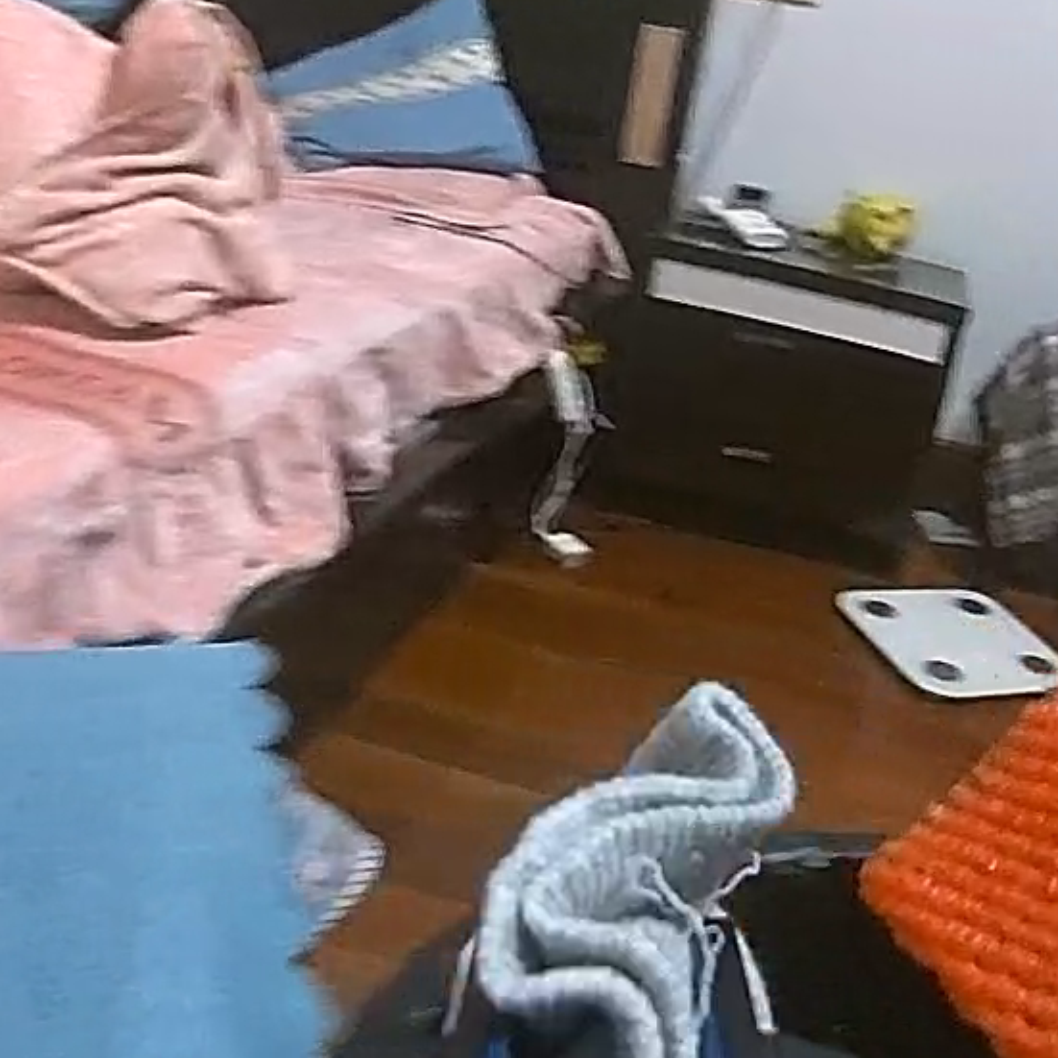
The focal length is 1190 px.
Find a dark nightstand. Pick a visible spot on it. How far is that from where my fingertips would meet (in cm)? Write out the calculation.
Where the fingertips would meet: pixel (602, 984), depth ~ 13.1 cm
Dark nightstand: pixel (770, 388), depth ~ 177.0 cm
Forward = object depth - fingertip depth = 177.0 - 13.1 = 163.9 cm
Right of the fingertips ~ 25.6 cm
Down from the fingertips ~ -47.6 cm
Distance = sqrt(forward**2 + right**2 + down**2) = sqrt(163.9**2 + 25.6**2 + (-47.6)**2) = 172.6 cm
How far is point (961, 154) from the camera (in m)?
1.867
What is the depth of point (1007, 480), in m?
1.823
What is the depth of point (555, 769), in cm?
130.8
